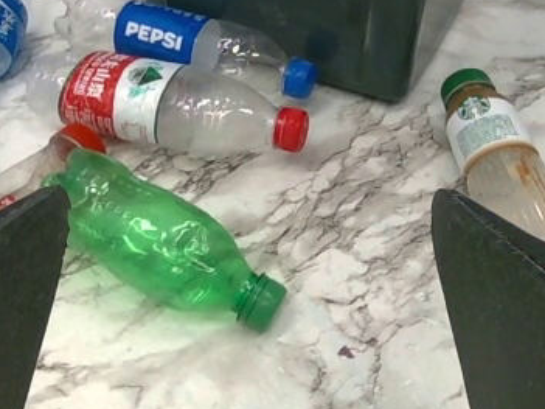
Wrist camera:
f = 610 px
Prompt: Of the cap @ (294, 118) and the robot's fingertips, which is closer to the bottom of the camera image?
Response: The robot's fingertips.

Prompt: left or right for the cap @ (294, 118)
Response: Right.

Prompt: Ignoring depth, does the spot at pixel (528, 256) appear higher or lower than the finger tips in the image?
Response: Lower.

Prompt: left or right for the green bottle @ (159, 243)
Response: Left.

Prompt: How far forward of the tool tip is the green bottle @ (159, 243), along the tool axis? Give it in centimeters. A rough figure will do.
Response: 9 cm.

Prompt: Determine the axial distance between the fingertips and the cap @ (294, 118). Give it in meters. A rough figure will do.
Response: 0.20 m.

